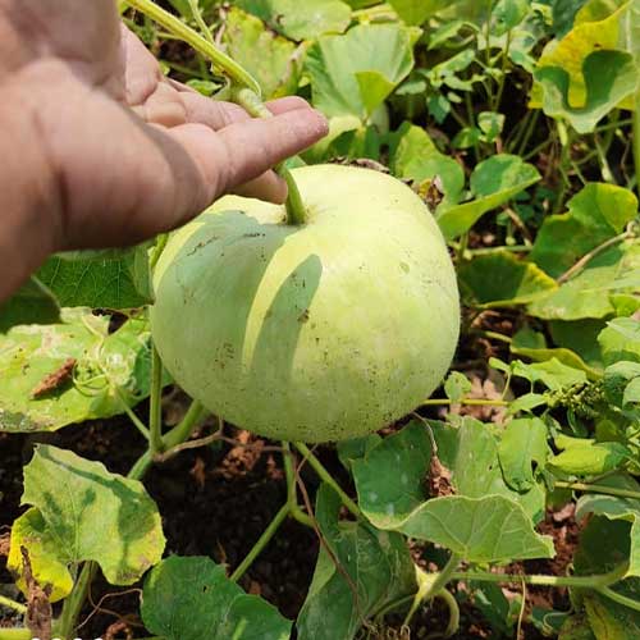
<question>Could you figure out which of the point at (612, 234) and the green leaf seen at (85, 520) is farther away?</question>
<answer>The point at (612, 234)</answer>
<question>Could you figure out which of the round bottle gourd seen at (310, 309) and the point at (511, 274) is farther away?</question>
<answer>The point at (511, 274)</answer>
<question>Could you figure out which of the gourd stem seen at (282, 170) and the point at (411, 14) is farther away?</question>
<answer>The point at (411, 14)</answer>
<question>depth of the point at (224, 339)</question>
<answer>Roughly 82.3 centimeters</answer>
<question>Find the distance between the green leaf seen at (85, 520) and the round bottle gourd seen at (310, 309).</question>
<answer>Roughly 21.1 centimeters</answer>
